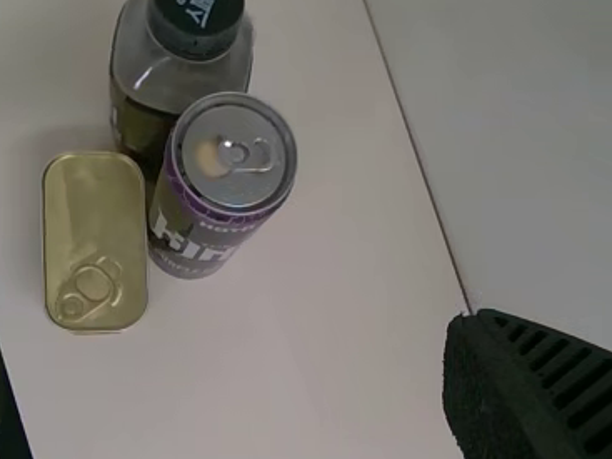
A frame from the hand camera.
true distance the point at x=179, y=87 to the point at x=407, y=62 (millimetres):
220
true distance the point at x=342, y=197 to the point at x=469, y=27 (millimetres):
133
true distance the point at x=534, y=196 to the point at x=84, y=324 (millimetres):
265
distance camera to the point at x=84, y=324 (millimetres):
344
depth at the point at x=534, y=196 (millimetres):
391
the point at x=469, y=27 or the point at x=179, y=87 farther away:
point at x=469, y=27
